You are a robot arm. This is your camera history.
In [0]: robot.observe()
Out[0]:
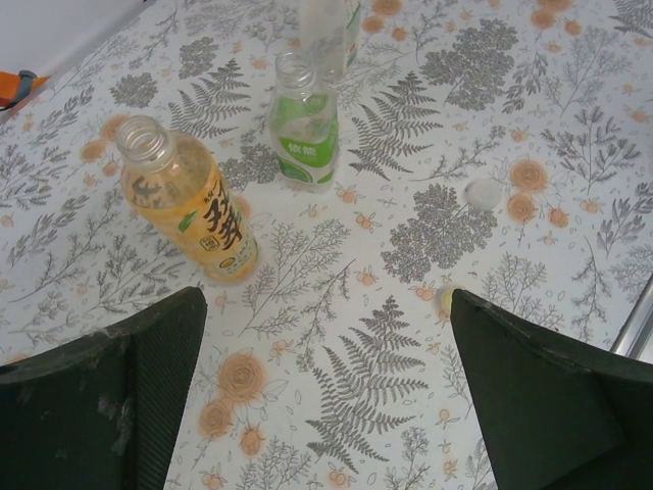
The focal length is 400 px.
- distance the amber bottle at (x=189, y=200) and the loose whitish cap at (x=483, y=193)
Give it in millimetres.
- The distance is about 310mm.
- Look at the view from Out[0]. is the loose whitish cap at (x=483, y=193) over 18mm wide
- Yep
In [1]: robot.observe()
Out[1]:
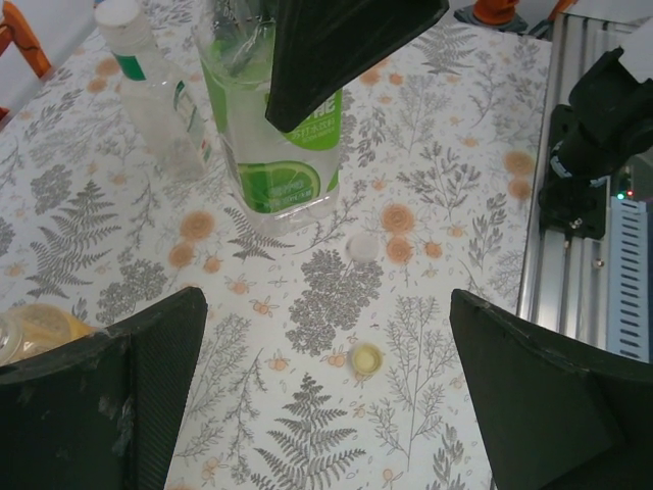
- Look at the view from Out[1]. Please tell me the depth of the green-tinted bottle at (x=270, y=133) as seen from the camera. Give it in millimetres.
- About 178mm.
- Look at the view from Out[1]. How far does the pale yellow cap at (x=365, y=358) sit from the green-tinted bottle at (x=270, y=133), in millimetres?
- They're about 286mm apart.
